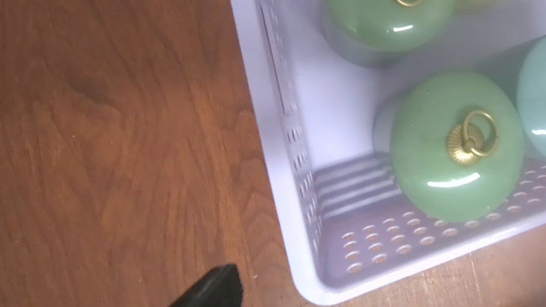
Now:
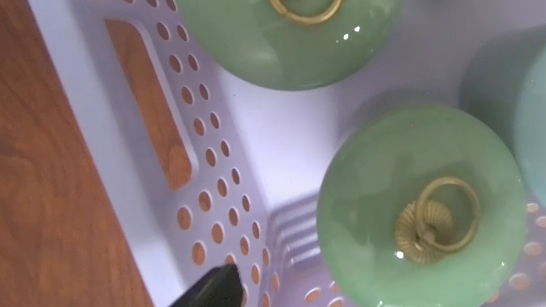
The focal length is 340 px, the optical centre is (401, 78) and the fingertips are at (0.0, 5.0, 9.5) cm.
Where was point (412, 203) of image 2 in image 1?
[459, 124]
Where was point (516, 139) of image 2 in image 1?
[518, 97]
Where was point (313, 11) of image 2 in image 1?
out of view
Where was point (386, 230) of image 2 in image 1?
[442, 141]
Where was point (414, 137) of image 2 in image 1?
[459, 86]
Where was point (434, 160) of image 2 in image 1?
[471, 99]
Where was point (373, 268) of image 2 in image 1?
[433, 166]
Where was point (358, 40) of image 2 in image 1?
[429, 22]
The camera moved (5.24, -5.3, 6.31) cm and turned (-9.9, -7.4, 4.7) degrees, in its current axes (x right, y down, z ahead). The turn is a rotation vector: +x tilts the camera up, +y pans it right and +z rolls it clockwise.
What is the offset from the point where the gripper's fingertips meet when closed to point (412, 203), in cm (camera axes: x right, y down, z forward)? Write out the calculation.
In image 1: (459, 124)
Lens distortion: small
With the camera's turn undone = (459, 124) rotated by (9.9, 7.4, -4.7) degrees = (506, 59)
Shift in y = 59 - 203 = -144 px
Pixels from centre = 59 - 78 = -19 px
Depth = (focal length * move down - pixels from centre * move ahead) / shift = (340 * (-5.3) - (-19) * 6.31) / (-144) = (-1802 - (-119.89)) / (-144) = -1682.11 / (-144) = 11.7 cm
Right of the camera ≈ 0.4 cm
Down from the camera ≈ 4.0 cm
From the fingertips = (right, down, depth) - fingertips = (0.4, 4.0, 11.7) - (0.0, 5.0, 9.5) = (0.4, -1.0, 2.2) cm
Between the fingers? no
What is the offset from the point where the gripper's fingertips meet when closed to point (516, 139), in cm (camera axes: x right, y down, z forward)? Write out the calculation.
In image 1: (518, 97)
Lens distortion: small
With the camera's turn undone = (518, 97) rotated by (9.9, 7.4, -4.7) degrees = (570, 25)
Shift in y = 25 - 139 = -114 px
Pixels from centre = 25 - 78 = -53 px
Depth = (focal length * move down - pixels from centre * move ahead) / shift = (340 * (-5.3) - (-53) * 6.31) / (-114) = (-1802 - (-334.43)) / (-114) = -1467.57 / (-114) = 12.9 cm
Right of the camera ≈ 4.4 cm
Down from the camera ≈ 2.1 cm
From the fingertips = (right, down, depth) - fingertips = (4.4, 2.1, 12.9) - (0.0, 5.0, 9.5) = (4.4, -2.9, 3.4) cm
Between the fingers? no
